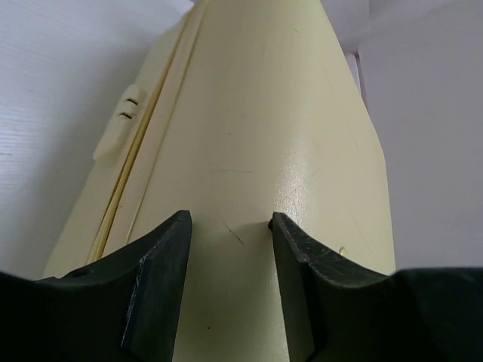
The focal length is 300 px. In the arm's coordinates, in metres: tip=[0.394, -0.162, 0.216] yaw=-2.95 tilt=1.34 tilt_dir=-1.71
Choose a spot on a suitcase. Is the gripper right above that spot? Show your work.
Suitcase: pixel (240, 124)
Going straight down, the gripper lands at: (232, 217)
Gap right in the picture ≈ 0.010 m
Gap up in the picture ≈ 0.057 m
Picture right, in the arm's axes = (cos(yaw), sin(yaw)) = (cos(-2.95), sin(-2.95)) = (-0.982, -0.190)
Picture up, in the arm's axes = (-sin(yaw), cos(yaw)) = (0.190, -0.982)
Move = gap right × picture right + gap up × picture up = 0.010 × (-0.982, -0.190) + 0.057 × (0.190, -0.982) = (0.001, -0.058) m
Goal = tip + move = (0.394, -0.162) + (0.001, -0.058) = (0.395, -0.220) m
Length of the move = √(0.001² + (-0.058)²) = 0.058 m
Lined up (within 0.02 m)? 0.058 ≥ 0.02, so no
